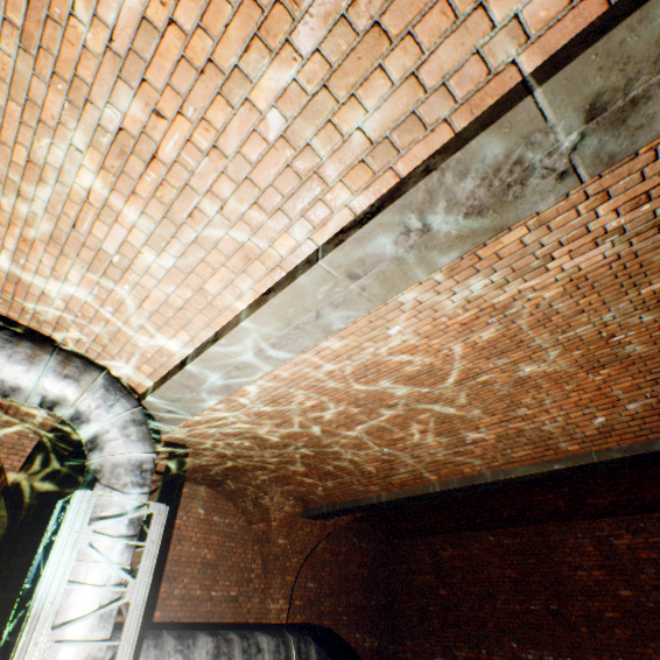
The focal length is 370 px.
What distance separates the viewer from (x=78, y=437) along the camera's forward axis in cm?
513

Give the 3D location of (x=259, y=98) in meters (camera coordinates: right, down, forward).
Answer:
(-0.35, -1.12, 1.84)

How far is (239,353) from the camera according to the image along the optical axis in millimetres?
3057

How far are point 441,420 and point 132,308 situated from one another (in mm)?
4064

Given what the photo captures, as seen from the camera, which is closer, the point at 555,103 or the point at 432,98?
the point at 555,103

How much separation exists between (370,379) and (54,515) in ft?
10.9

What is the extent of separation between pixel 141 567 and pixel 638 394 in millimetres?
5315

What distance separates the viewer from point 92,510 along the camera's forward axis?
10.1 feet

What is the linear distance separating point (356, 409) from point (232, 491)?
4886mm

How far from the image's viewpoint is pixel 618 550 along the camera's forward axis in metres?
8.11

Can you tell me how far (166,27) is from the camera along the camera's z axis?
5.54 ft

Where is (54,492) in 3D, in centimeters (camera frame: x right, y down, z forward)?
(-446, 263, 577)

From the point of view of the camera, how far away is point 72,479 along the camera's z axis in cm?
588

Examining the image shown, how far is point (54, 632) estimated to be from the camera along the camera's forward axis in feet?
8.15

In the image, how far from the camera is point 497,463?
5728 mm

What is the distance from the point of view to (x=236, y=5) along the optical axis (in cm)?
160

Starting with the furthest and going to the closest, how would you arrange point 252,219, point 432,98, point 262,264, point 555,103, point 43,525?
point 43,525 > point 262,264 > point 252,219 > point 432,98 > point 555,103

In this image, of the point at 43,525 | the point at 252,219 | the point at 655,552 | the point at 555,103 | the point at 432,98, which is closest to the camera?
the point at 555,103

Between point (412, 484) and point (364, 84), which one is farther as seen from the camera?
point (412, 484)

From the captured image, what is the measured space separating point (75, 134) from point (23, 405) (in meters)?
4.23

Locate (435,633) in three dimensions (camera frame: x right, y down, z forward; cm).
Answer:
(280, 813, 983)

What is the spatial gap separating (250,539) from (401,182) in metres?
8.96

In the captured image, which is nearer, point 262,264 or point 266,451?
point 262,264
